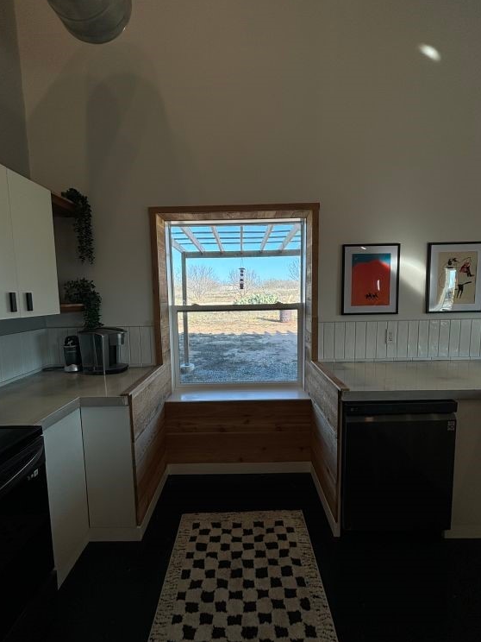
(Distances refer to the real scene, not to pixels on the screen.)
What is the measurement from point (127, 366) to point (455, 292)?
8.79 ft

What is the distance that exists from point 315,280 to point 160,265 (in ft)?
4.15

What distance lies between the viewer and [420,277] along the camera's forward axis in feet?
7.58

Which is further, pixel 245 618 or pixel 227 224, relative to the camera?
pixel 227 224

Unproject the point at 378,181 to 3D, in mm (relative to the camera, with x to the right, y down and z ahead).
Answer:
(1084, -1092, 2242)

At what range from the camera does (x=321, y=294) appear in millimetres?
2354

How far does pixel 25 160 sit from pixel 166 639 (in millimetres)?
3078

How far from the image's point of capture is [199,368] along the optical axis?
8.78 ft

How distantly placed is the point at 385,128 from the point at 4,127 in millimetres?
2772

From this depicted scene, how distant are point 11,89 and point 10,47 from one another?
1.02 feet

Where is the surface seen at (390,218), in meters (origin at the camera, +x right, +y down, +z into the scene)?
(1.19, -0.81, 2.27)

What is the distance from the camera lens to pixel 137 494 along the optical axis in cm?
175

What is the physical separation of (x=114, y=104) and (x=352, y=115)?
181cm

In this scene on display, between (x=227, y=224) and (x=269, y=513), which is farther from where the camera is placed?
(x=227, y=224)

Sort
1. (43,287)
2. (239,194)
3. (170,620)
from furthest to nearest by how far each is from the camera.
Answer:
1. (239,194)
2. (43,287)
3. (170,620)

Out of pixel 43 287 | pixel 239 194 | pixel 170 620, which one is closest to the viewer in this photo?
pixel 170 620

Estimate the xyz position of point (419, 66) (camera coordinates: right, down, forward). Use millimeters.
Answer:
(1338, -1899, 2142)

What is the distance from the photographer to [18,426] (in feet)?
4.17

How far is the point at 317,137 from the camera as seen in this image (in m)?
2.21

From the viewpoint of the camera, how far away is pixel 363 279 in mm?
2313

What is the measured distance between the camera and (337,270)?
2.33 m

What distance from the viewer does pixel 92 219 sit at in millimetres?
2278

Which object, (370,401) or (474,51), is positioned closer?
(370,401)
